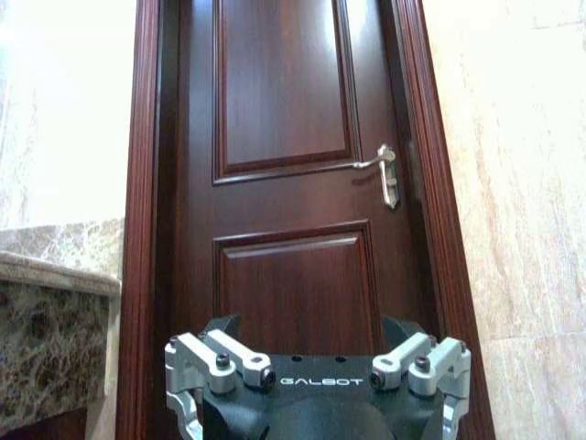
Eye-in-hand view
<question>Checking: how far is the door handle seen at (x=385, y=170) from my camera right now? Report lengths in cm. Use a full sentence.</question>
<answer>In camera coordinates, the door handle seen at (x=385, y=170) has a depth of 85.9 cm.</answer>
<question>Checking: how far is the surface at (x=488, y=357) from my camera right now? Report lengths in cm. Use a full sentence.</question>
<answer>In camera coordinates, the surface at (x=488, y=357) has a depth of 66.7 cm.</answer>
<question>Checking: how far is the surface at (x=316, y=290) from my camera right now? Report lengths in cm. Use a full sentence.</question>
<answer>In camera coordinates, the surface at (x=316, y=290) has a depth of 82.1 cm.</answer>
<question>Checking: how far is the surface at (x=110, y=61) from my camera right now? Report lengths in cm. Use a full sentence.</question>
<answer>In camera coordinates, the surface at (x=110, y=61) has a depth of 88.6 cm.</answer>
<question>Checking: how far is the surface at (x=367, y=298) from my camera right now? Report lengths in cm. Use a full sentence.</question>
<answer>In camera coordinates, the surface at (x=367, y=298) has a depth of 80.8 cm.</answer>
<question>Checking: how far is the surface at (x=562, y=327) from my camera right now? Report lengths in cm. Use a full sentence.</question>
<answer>In camera coordinates, the surface at (x=562, y=327) has a depth of 66.5 cm.</answer>
